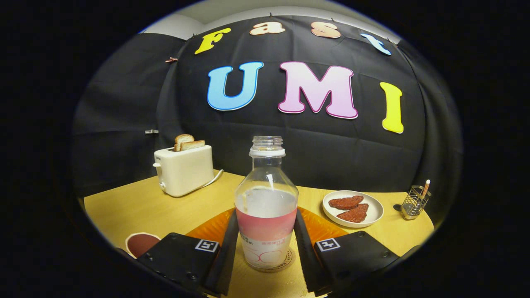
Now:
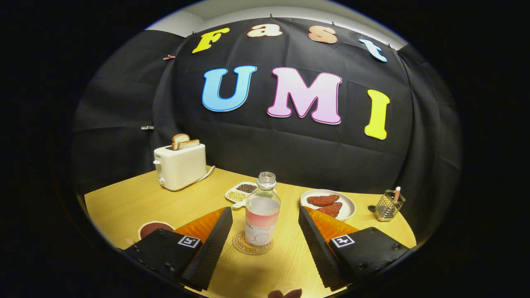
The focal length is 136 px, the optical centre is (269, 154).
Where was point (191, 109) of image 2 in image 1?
[196, 110]
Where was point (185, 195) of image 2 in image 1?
[189, 201]
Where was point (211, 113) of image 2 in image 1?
[218, 113]
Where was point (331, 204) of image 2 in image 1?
[357, 206]
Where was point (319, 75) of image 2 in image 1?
[330, 69]
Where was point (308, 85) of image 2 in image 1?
[319, 78]
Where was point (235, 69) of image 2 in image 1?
[240, 66]
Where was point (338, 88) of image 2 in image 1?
[351, 81]
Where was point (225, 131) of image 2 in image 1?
[234, 131]
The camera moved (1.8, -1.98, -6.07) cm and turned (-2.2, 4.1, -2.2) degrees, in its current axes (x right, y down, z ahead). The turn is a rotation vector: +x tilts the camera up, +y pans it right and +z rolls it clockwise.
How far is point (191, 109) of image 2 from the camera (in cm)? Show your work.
Same point in image 1: (196, 110)
Lens distortion: too large to triangulate
Depth: about 69.3 cm
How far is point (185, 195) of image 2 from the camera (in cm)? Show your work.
Same point in image 1: (189, 201)
Lens distortion: too large to triangulate
Depth: about 38.6 cm
